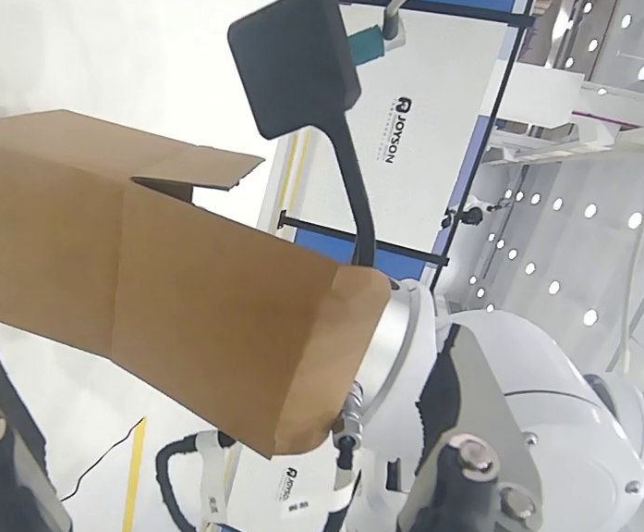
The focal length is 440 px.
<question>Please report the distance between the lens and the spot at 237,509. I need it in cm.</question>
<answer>378.7 cm</answer>
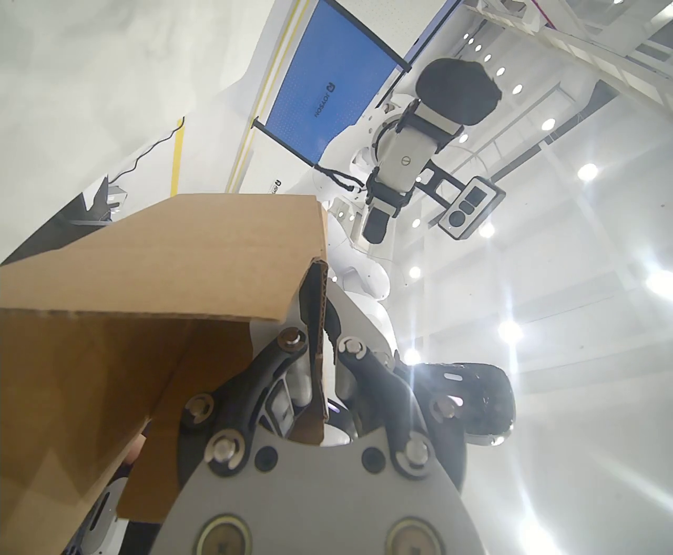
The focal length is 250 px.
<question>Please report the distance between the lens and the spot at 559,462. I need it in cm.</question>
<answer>284.7 cm</answer>
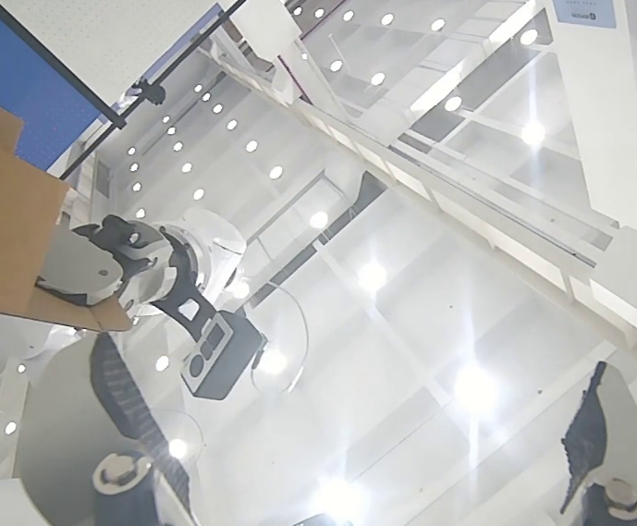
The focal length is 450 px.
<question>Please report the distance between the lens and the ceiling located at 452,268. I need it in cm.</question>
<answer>650.4 cm</answer>
